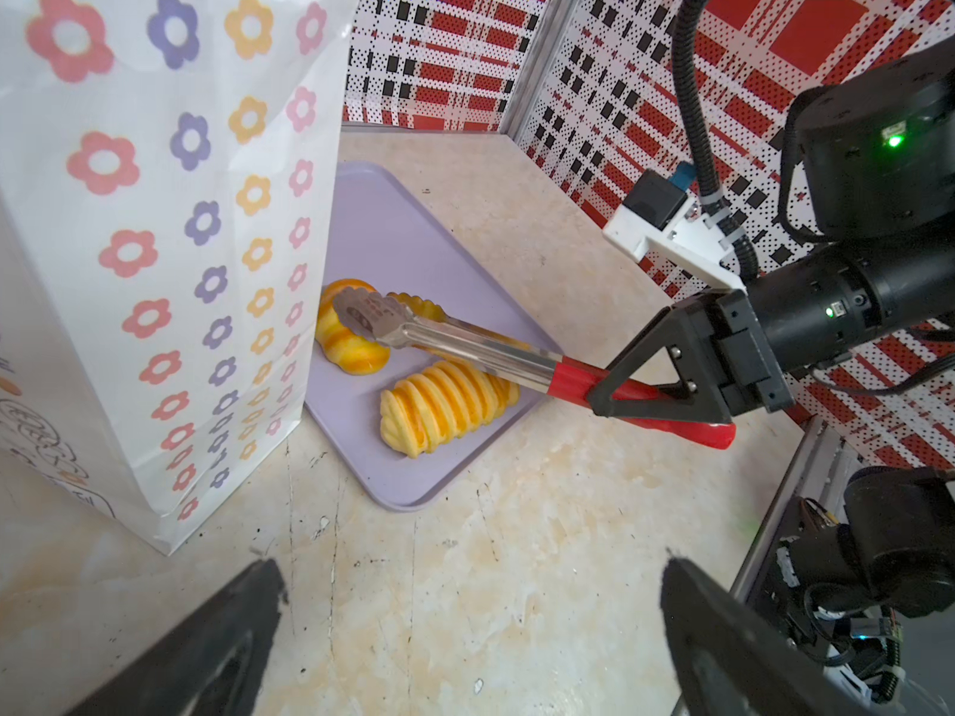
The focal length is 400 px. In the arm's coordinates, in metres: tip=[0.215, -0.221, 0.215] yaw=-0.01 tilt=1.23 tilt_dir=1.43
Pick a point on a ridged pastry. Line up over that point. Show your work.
Ridged pastry: pixel (440, 404)
Spot straight below the gripper: (345, 683)
Gap right in the picture ≈ 0.035 m
Gap up in the picture ≈ 0.161 m
Picture right, in the arm's axes = (cos(yaw), sin(yaw)) = (cos(-0.01), sin(-0.01)) = (1.000, -0.010)
Picture up, in the arm's axes = (-sin(yaw), cos(yaw)) = (0.010, 1.000)
Move = gap right * picture right + gap up * picture up = 0.035 * (1.000, -0.010) + 0.161 * (0.010, 1.000) = (0.037, 0.161) m
Goal = tip + move = (0.215, -0.221) + (0.037, 0.161) = (0.252, -0.060) m
Length of the move = sqrt(0.037^2 + 0.161^2) = 0.165 m
Lined up before moving (within 0.02 m)? 0.165 >= 0.02, so no
